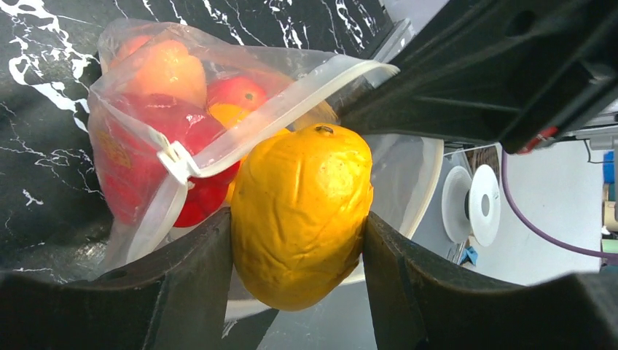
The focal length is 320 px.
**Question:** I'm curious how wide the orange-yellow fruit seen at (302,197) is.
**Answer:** The orange-yellow fruit seen at (302,197) is approximately 5.5 cm in width.

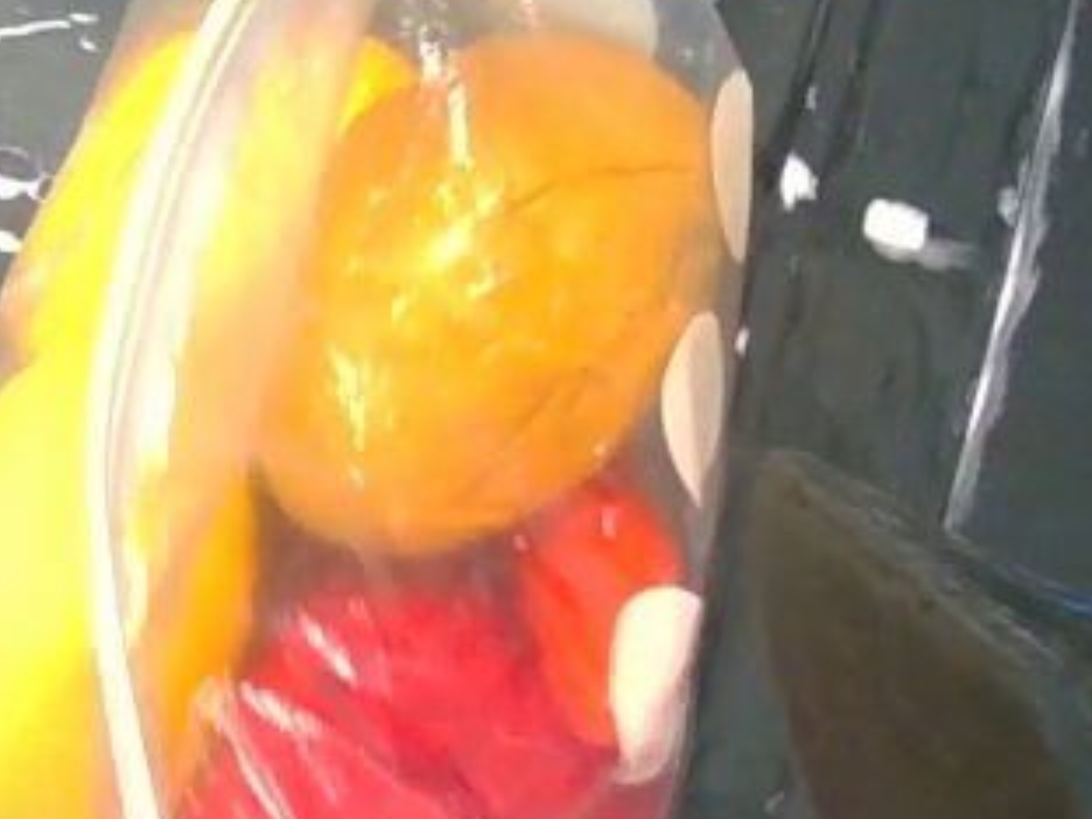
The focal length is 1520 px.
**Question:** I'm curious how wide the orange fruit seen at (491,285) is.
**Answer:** The orange fruit seen at (491,285) is approximately 5.2 cm in width.

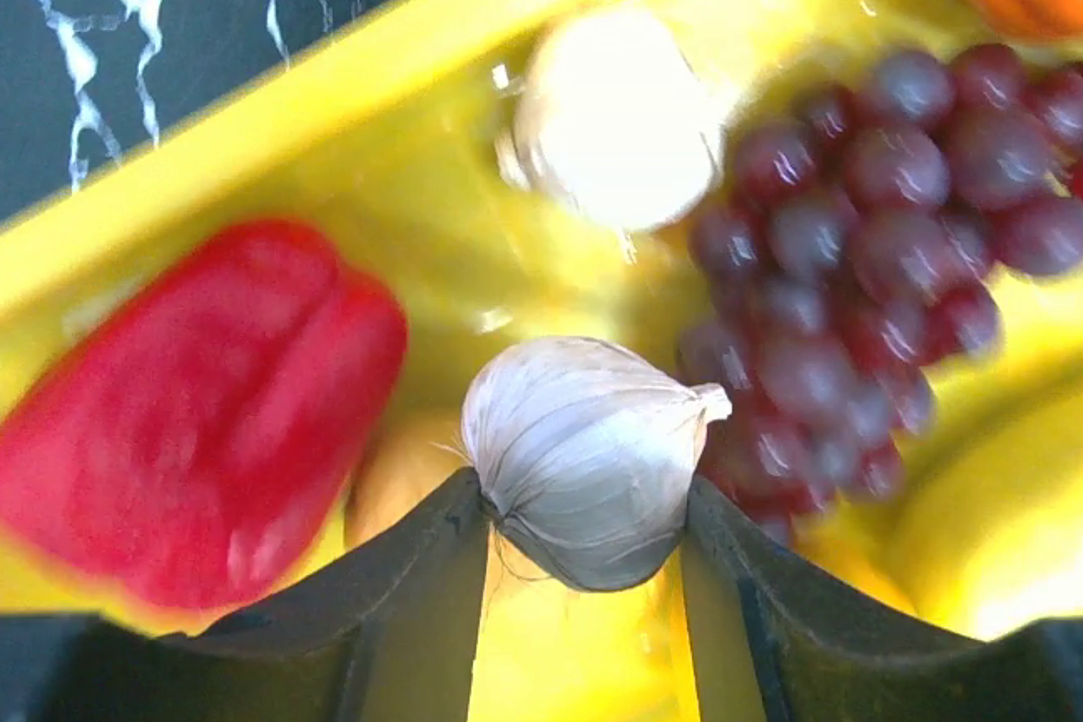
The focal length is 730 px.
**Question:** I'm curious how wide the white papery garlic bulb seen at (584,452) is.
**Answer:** The white papery garlic bulb seen at (584,452) is approximately 4.4 cm in width.

